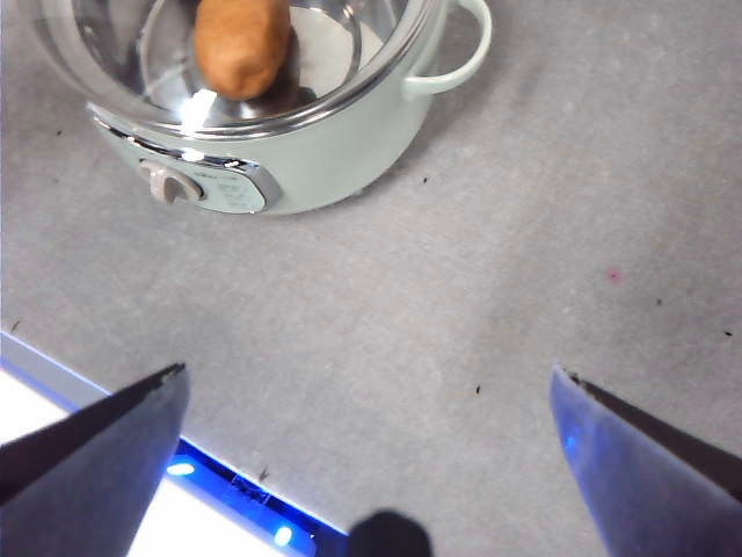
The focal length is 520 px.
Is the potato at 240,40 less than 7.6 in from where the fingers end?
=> no
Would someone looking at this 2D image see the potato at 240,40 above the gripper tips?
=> yes
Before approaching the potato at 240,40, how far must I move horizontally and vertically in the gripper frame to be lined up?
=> 3.4 in left and 3.6 in up
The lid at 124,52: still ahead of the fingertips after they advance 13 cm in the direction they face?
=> yes
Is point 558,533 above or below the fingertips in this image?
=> below
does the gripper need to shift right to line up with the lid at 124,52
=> no
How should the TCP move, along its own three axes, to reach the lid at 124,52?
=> 6.9 in left, 3.4 in up and 11.4 in forward
